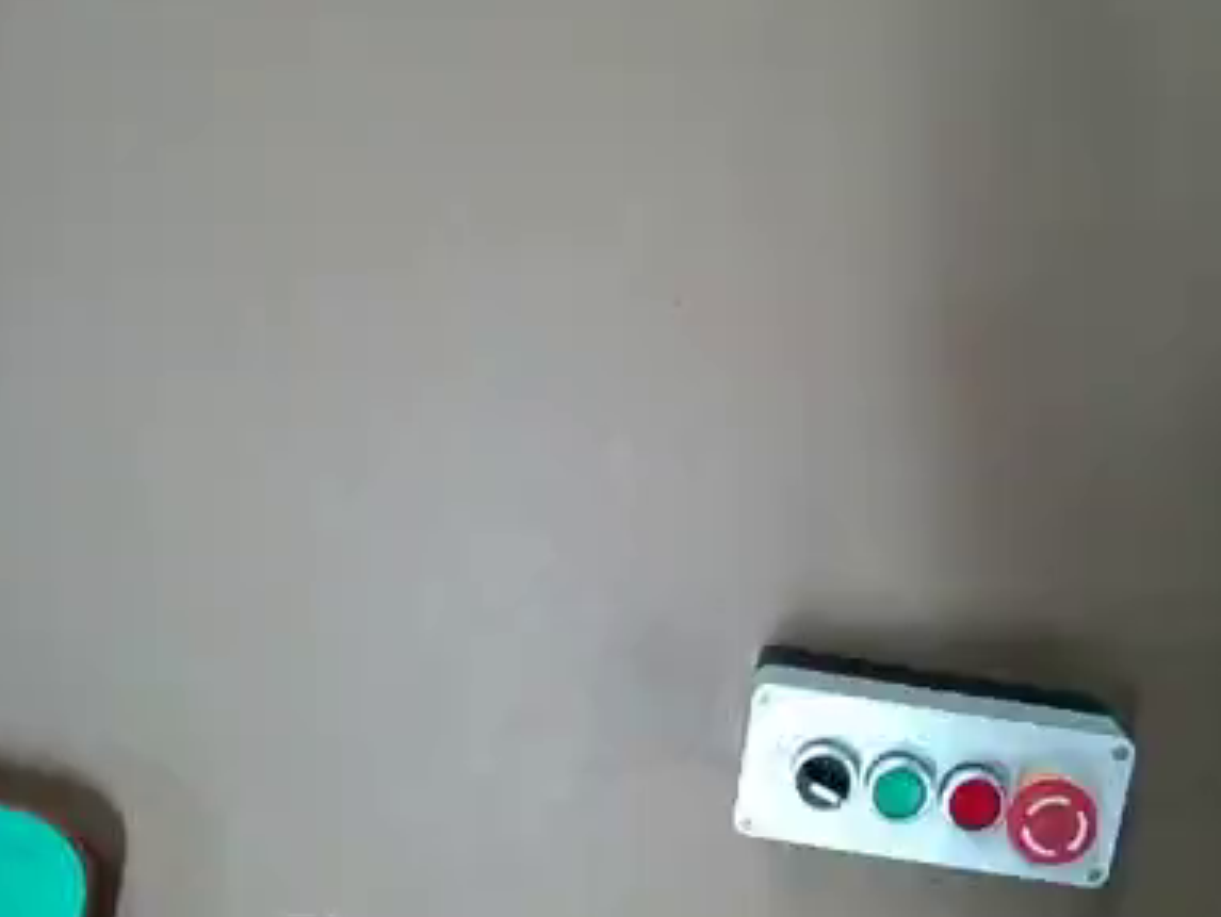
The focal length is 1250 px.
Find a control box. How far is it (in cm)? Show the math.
Pixel: (886, 762)
Endpoints: (746, 738), (1122, 799)
Size in the image = √((1122 - 746)² + (799 - 738)²) = 381 px
Real size ≈ 16.7 cm
Distance from the camera = focal length × real size / size in the image = 1250 × 16.7 / 381 = 54.8 cm
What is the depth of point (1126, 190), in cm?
56.7
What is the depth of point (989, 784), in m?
0.538
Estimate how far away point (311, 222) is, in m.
0.571
